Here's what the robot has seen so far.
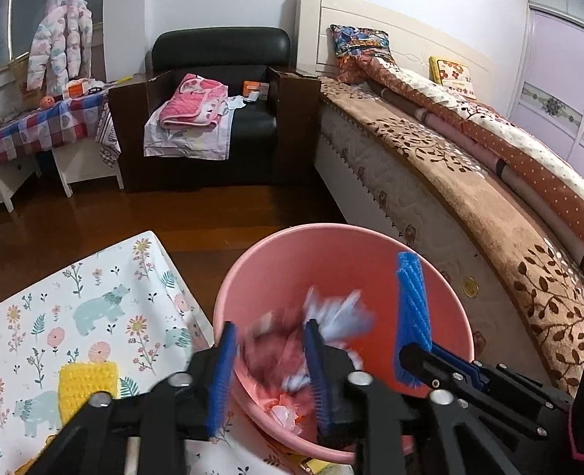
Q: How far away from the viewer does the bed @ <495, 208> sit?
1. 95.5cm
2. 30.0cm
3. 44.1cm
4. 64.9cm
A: 3
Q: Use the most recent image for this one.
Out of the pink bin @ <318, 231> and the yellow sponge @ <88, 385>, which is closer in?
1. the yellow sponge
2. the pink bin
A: 1
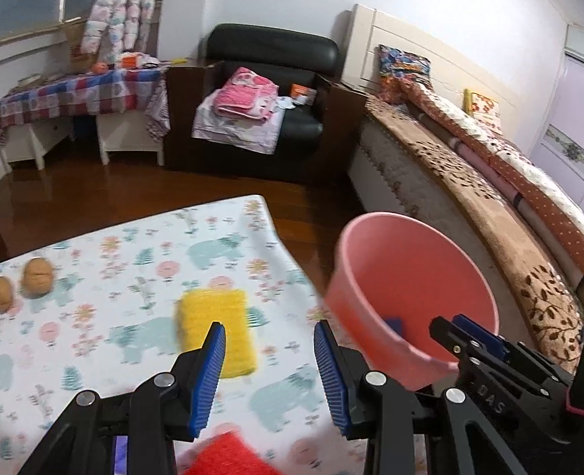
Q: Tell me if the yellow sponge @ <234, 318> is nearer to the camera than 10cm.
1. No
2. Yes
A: 1
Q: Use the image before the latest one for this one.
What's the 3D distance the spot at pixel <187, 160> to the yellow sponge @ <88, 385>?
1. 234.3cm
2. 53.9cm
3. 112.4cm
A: 3
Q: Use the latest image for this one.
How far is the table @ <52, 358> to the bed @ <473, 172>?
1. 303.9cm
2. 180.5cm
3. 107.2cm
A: 3
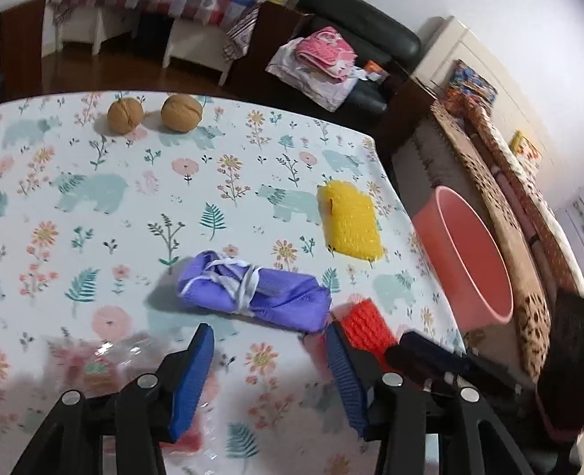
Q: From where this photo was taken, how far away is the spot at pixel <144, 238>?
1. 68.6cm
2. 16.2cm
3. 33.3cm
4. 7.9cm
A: 2
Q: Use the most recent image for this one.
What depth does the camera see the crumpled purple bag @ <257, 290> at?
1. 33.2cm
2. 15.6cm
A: 2
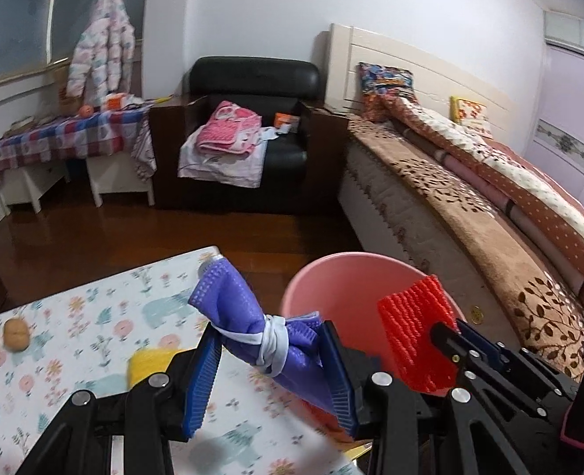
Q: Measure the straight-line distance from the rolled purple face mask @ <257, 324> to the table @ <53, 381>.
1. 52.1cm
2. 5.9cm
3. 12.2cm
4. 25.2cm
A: 4
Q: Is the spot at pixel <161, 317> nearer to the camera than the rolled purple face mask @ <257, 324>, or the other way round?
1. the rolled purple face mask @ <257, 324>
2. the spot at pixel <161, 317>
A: 1
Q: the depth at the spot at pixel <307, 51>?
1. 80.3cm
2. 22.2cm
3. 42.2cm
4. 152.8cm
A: 4
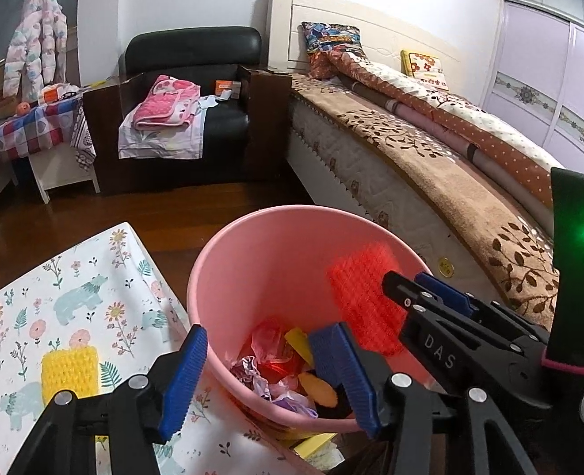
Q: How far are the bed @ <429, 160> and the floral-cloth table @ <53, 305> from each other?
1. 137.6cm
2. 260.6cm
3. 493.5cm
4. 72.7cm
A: 4
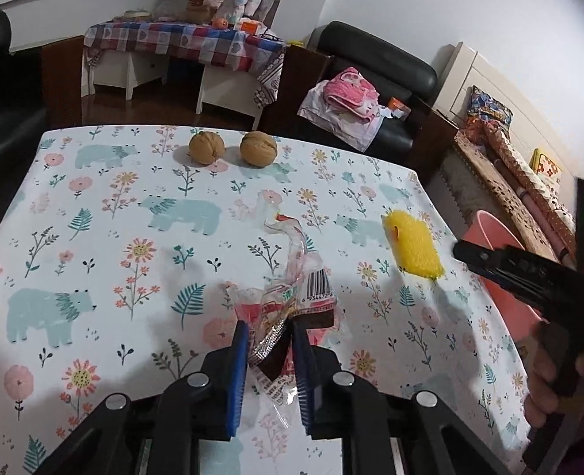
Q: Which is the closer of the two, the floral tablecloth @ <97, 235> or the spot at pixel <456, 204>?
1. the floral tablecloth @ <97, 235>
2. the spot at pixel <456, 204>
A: 1
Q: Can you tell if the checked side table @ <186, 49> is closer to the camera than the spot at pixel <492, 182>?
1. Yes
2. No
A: 2
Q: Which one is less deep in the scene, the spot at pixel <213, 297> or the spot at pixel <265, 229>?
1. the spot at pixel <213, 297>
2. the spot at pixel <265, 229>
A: 1
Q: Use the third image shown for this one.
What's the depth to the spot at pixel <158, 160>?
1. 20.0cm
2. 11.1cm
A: 1
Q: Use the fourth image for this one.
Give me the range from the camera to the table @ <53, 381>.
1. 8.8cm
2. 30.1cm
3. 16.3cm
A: 3
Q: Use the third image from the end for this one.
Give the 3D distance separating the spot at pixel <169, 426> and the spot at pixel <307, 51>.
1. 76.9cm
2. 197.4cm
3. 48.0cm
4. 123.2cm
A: 2
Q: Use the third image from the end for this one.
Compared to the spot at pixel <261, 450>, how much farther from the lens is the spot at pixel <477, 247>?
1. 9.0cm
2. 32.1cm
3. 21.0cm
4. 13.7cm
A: 2
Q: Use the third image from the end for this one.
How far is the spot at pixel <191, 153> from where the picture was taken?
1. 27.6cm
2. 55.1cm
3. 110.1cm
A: 3
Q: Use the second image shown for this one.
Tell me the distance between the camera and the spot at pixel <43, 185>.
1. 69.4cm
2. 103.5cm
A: 2
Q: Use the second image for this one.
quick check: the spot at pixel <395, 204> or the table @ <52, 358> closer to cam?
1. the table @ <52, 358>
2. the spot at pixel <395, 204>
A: 1
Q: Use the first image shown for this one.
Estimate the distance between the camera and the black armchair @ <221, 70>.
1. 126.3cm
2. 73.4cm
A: 1
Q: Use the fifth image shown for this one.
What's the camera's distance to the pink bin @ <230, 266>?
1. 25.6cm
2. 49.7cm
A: 1
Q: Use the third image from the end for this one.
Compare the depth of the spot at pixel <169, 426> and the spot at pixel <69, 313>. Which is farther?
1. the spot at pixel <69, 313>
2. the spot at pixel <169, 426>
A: 1
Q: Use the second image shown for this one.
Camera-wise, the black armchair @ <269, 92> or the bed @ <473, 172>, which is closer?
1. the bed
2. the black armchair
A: 1
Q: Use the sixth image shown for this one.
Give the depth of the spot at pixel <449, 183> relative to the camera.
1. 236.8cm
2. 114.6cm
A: 2
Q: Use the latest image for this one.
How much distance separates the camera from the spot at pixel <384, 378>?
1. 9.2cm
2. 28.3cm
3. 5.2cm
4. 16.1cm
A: 4
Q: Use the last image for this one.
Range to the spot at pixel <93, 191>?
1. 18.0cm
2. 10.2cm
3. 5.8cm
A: 1
